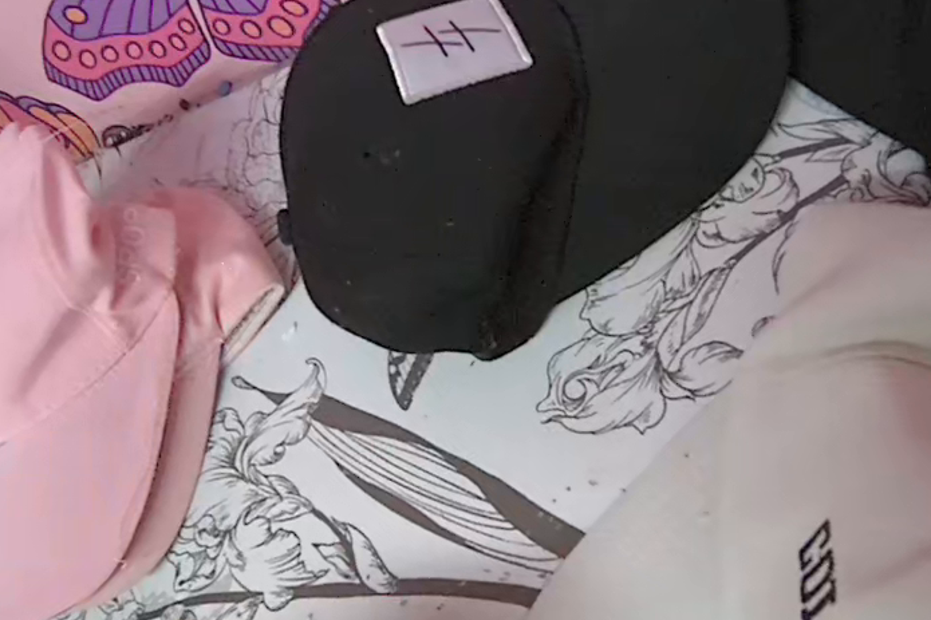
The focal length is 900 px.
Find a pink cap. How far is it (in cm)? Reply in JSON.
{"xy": [44, 326], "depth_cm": 38.2}
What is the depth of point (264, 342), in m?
0.423
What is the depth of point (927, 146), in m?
0.259
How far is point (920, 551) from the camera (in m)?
0.175
